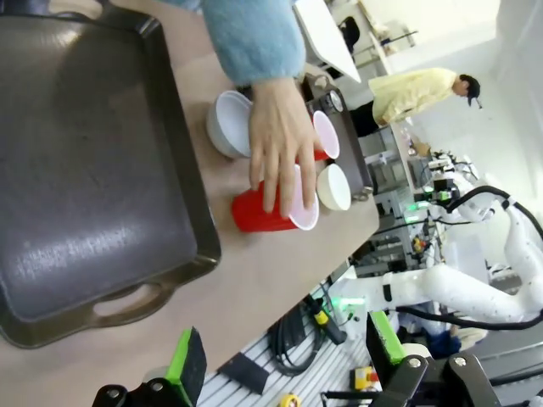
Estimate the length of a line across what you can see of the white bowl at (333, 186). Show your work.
Physical size: about 10.1 cm
Opposite edges: (329, 165), (336, 209)
Apparent size = sqrt((336 - 329)^2 + (209 - 165)^2) = 45 px
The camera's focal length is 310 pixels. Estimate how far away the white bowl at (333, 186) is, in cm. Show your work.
Distance = focal length * physical size / apparent size = 310 * 10.1 / 45 = 69.6 cm
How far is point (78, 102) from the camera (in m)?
0.287
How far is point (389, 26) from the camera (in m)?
3.662
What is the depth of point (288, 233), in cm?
57.0
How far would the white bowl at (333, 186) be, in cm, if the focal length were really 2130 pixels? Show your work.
Distance = focal length * physical size / apparent size = 2130 * 10.1 / 45 = 478.1 cm
